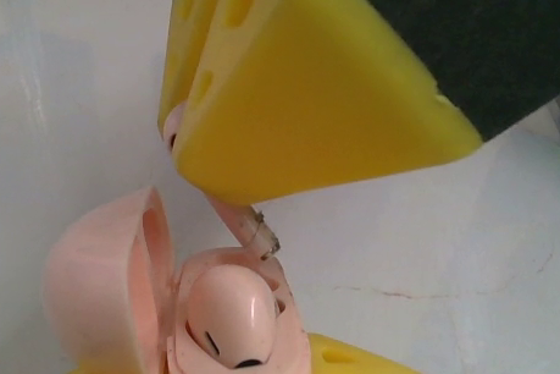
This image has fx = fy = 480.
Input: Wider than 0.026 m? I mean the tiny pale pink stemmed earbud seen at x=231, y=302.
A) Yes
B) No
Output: B
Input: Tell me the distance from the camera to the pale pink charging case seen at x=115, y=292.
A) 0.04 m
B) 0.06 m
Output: B
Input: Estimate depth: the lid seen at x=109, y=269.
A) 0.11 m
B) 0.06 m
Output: B
